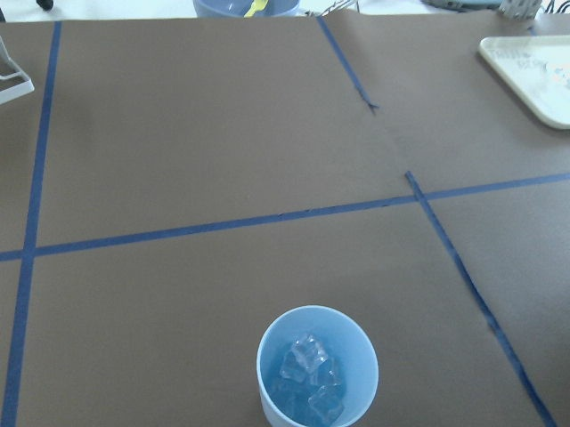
- Quick one: depth of the ice at pixel (307, 349)? Roughly is fine.
- roughly 299 millimeters
- Give me the width of the ice at pixel (307, 349), please. Roughly is fine.
- roughly 22 millimeters
